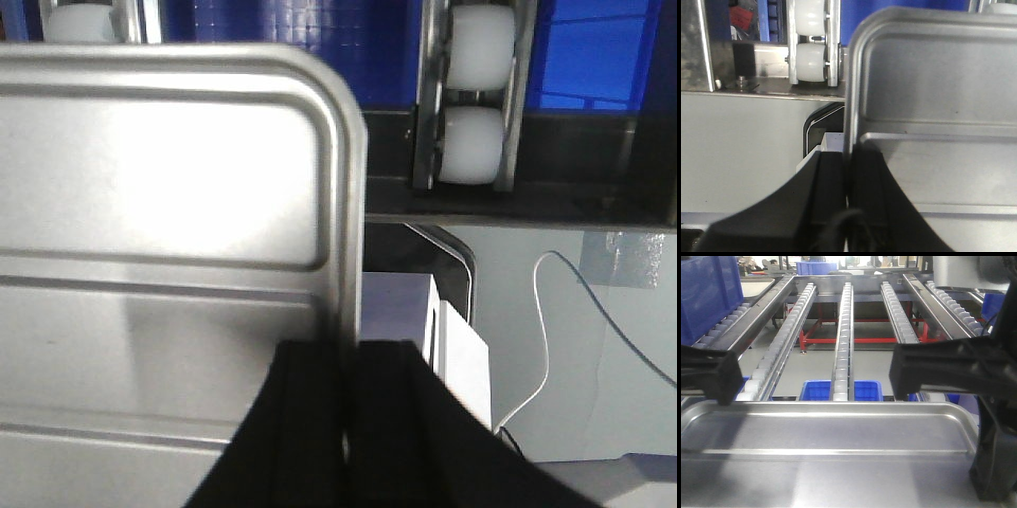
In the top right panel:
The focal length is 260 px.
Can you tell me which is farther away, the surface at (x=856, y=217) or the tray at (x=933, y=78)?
tray at (x=933, y=78)
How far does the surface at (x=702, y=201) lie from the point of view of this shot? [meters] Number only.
1.064
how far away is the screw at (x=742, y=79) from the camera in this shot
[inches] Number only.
9.3
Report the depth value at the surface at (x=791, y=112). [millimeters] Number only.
1000
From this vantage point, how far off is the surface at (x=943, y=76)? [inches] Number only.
4.6
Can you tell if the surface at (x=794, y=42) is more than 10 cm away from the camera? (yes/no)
Yes
